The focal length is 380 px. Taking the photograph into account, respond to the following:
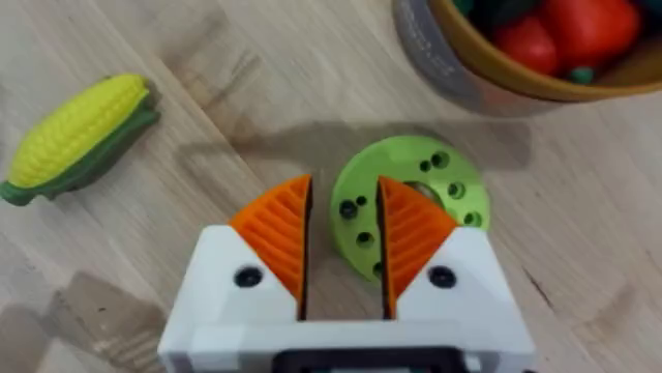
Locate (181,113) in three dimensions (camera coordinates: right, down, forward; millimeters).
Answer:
(-90, -40, 222)

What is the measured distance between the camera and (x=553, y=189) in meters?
0.23

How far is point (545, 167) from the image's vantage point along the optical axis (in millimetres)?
226

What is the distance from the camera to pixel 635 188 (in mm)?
228

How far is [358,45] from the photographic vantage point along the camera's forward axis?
22.0cm

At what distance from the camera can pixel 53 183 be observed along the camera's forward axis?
198mm

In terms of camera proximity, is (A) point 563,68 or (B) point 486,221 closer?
(A) point 563,68

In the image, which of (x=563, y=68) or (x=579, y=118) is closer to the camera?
(x=563, y=68)

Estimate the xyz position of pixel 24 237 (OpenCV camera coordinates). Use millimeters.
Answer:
(-186, 34, 226)

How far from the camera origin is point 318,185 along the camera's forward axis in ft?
0.74

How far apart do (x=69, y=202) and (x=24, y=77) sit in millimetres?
77

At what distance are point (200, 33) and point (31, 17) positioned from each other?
9.7 cm

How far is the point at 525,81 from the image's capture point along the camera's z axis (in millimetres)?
131

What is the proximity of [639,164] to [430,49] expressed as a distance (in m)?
0.16

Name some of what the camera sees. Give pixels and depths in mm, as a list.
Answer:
- bench (125,259): 227 mm
- vegetable (538,44): 171 mm
- bucket (486,72): 145 mm

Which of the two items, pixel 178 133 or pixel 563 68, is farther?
pixel 178 133

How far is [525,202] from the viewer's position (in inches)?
8.95

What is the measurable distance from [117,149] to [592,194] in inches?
11.16
